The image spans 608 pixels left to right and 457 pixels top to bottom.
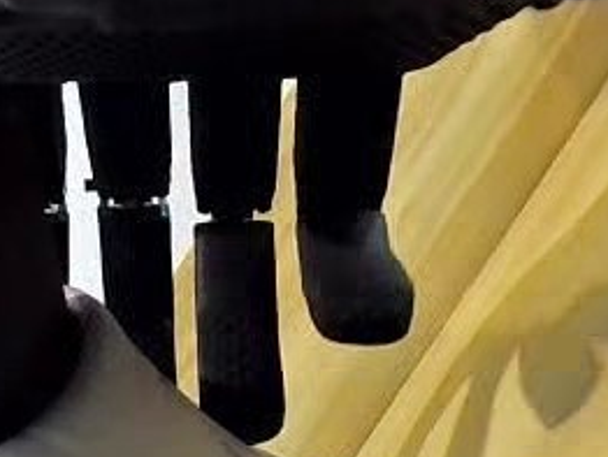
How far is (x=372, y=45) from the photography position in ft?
0.299

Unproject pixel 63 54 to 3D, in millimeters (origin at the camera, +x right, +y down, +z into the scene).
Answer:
(-28, -21, 79)

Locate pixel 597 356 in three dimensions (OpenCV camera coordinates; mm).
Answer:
(47, 21, 127)

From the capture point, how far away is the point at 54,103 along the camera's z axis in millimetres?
97

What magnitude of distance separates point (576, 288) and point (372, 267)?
0.045m

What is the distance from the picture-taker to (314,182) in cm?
13.3

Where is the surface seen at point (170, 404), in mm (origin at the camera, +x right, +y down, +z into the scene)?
(-16, 22, 85)

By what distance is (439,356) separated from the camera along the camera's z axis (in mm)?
202

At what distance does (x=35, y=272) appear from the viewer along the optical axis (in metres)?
0.076

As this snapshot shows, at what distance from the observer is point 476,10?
0.253ft

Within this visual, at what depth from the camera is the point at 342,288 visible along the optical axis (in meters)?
0.129

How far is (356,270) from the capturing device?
0.130 metres

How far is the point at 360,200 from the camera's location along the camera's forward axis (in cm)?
13.4
